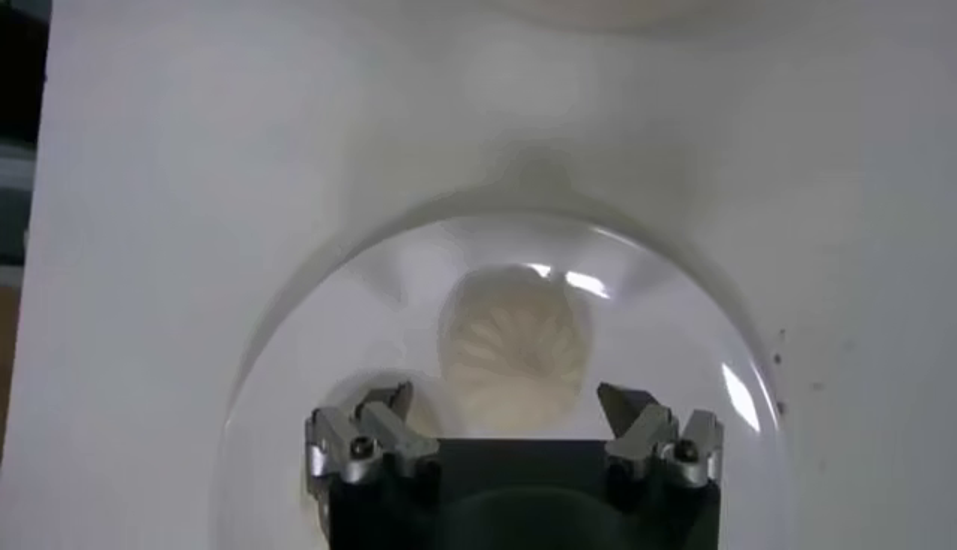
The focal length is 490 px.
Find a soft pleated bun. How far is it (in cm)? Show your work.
Position in the image: (509, 347)
Edge pixels: (515, 265), (515, 429)
Size in the image = 429 - 265 = 164 px
Real size ≈ 9.6 cm
Distance = focal length * real size / size in the image = 490 * 9.6 / 164 = 28.7 cm
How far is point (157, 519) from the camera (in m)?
0.276
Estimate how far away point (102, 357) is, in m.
0.277
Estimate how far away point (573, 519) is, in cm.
12.5
